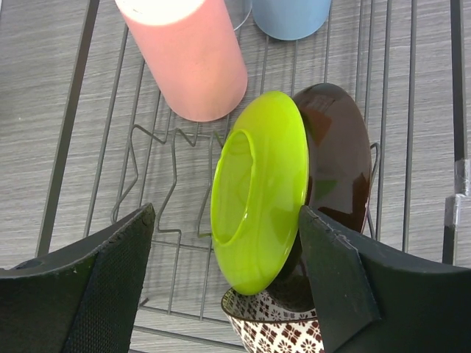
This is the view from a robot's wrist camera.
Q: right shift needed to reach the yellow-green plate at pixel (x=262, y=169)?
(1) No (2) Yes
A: 2
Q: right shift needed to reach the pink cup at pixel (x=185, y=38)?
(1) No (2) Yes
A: 1
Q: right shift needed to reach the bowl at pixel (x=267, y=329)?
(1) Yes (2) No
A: 1
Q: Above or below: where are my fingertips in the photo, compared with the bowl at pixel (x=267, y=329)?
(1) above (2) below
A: 1
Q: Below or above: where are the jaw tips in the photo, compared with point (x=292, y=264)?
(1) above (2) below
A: 1
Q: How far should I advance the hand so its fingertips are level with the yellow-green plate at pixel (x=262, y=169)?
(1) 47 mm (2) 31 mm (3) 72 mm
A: 2
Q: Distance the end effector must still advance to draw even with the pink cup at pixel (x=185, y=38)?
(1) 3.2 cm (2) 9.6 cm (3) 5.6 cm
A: 2
